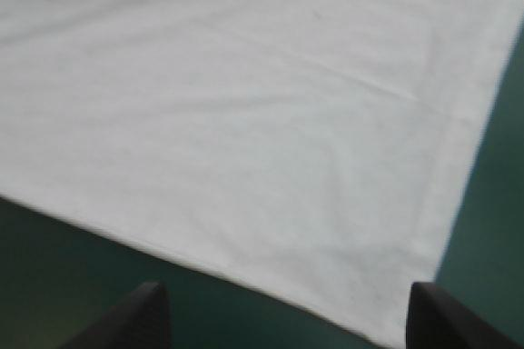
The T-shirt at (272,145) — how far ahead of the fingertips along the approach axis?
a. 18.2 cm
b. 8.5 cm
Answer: a
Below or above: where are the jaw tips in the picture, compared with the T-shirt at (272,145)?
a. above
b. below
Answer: b
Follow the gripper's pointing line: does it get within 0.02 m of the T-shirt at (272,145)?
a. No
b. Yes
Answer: b
